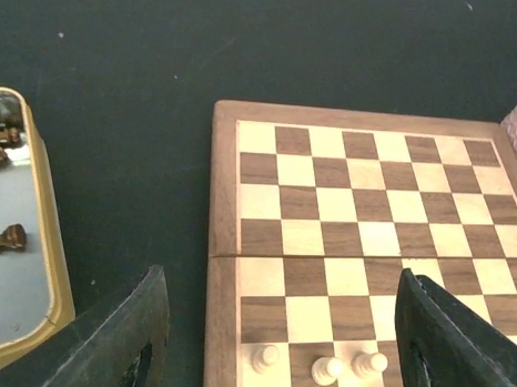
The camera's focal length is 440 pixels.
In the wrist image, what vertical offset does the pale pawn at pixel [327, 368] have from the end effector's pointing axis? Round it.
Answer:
down: 16 centimeters
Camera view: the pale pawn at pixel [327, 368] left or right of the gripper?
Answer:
right
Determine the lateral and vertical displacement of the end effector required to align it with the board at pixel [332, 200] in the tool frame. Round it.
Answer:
right: 4 centimeters and down: 12 centimeters
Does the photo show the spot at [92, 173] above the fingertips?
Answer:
yes
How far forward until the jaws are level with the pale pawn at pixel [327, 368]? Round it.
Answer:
approx. 10 centimeters
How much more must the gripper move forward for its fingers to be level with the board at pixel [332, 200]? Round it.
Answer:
approx. 22 centimeters
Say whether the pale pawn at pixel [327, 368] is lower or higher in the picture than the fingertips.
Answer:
lower
